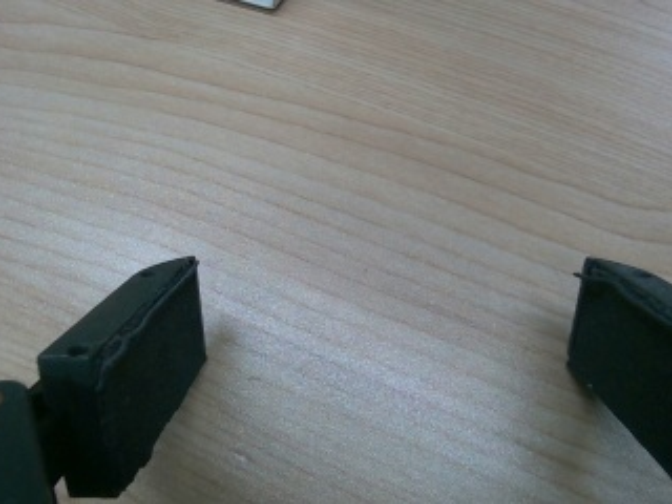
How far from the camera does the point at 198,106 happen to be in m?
0.14

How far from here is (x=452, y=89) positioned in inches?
5.57

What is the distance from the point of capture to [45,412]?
0.207 feet

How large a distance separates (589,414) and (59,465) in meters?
0.10

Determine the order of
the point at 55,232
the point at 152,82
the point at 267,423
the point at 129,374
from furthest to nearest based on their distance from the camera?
the point at 152,82 > the point at 55,232 > the point at 267,423 > the point at 129,374

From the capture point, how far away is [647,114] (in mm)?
136

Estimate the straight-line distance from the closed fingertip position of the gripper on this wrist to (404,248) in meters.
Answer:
0.01

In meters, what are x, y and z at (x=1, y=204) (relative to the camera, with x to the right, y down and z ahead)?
(-0.093, -0.013, 0.128)

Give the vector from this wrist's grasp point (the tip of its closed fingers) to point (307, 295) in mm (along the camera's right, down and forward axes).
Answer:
(-19, 2, 3)

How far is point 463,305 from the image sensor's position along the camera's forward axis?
113mm

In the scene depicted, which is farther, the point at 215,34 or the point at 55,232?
the point at 215,34

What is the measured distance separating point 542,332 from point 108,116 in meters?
0.14

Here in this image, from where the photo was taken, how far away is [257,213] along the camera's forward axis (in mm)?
125

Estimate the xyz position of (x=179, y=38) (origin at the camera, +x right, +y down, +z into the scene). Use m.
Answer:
(-0.052, -0.071, 0.153)

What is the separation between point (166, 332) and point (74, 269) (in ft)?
0.19

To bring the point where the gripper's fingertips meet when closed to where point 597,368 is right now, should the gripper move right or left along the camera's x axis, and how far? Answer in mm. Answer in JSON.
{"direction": "right", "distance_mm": 37}

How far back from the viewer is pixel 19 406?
0.06 metres

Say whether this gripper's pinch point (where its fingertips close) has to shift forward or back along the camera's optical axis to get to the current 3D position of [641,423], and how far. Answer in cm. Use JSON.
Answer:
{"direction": "back", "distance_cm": 3.9}

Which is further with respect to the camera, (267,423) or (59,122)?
(59,122)

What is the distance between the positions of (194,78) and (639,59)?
5.66 inches

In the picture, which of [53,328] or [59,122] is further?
[59,122]

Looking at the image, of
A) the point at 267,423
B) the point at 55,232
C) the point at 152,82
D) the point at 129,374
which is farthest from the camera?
the point at 152,82

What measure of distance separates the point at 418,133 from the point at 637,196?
64 millimetres

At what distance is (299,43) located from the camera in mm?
151

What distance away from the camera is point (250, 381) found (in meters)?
0.11

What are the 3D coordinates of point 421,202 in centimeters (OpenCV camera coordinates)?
(2.3, -1.4, 12.5)
